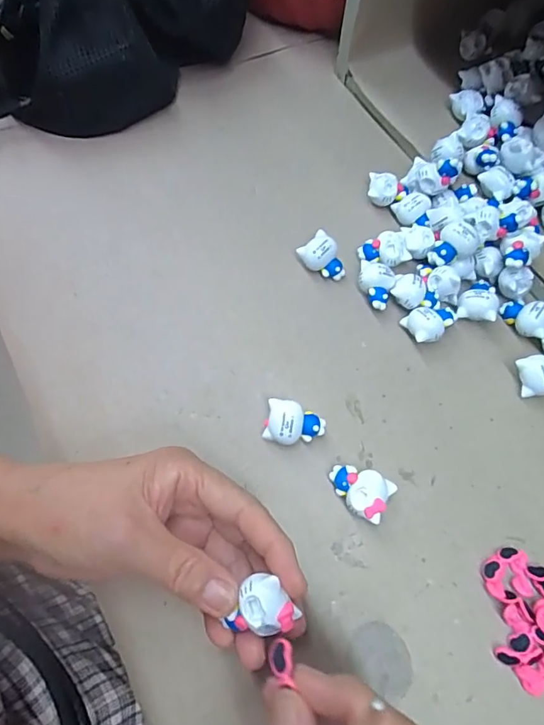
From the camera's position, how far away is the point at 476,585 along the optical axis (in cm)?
26.2

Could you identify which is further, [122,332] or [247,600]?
[122,332]

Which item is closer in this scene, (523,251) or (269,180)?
(523,251)

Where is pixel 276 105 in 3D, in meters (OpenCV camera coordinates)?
(0.004, -0.231, 0.418)

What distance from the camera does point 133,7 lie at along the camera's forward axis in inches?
13.99

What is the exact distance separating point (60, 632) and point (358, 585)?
18.2 cm

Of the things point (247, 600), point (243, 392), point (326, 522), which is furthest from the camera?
point (243, 392)

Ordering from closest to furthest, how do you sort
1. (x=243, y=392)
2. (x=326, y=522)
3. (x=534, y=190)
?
(x=326, y=522) < (x=243, y=392) < (x=534, y=190)

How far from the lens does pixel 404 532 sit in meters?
0.272

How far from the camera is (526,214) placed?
1.064 ft

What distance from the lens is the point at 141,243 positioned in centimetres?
34.5

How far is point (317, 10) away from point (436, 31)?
0.111 metres

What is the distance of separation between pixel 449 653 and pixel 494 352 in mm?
183

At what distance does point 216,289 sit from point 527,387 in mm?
217

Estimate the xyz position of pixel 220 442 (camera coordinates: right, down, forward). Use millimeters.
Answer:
(-31, 48, 286)

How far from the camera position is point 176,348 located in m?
0.314

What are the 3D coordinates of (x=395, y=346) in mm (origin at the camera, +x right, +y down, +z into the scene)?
(83, -11, 318)

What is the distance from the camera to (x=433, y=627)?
253mm

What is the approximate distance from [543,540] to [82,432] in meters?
0.278

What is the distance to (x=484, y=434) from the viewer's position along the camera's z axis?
297 mm

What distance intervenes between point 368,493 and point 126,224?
25.6 centimetres

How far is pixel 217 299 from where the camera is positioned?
330 mm
